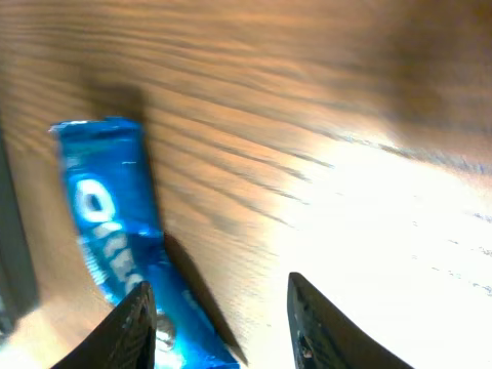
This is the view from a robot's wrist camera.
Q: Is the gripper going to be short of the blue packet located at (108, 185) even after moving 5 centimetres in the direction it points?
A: Yes
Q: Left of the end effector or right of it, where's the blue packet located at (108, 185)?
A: left
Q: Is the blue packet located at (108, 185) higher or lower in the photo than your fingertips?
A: Higher
